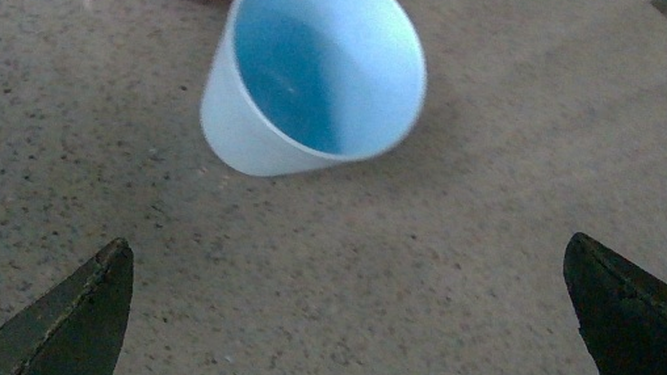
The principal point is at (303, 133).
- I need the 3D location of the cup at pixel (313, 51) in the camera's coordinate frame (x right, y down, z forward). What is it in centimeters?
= [0.4, -3.6, 23.3]
